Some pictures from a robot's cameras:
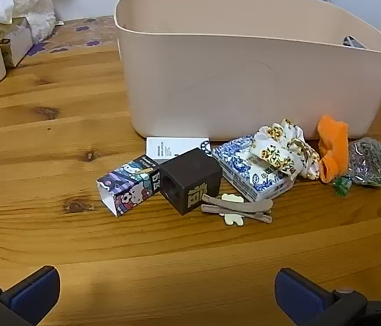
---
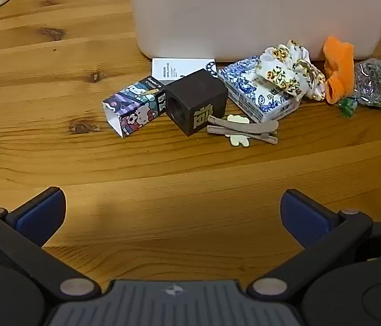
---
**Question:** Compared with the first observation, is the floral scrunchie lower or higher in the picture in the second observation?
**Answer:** Higher.

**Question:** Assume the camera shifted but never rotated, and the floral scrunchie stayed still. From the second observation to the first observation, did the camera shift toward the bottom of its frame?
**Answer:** No.

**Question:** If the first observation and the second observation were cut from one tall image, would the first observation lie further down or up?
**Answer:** Up.

